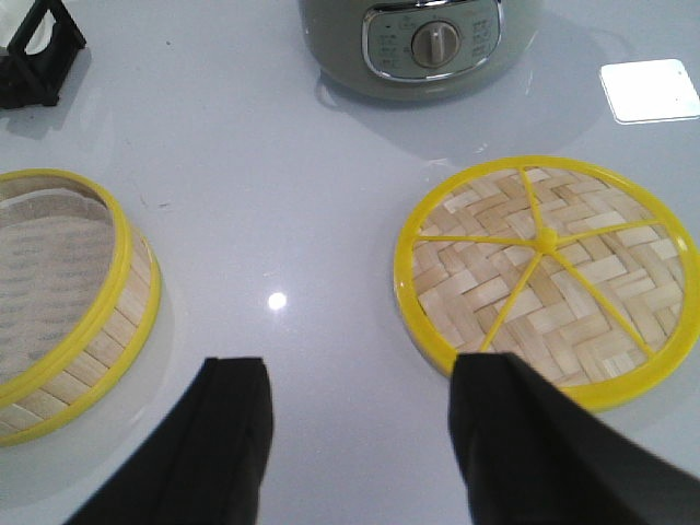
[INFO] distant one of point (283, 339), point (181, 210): point (181, 210)
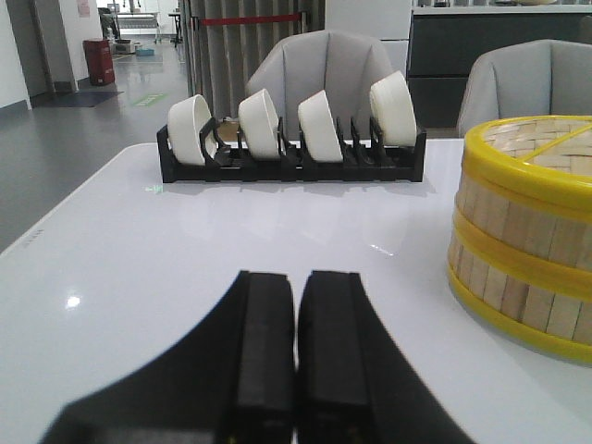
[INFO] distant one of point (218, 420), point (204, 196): point (204, 196)
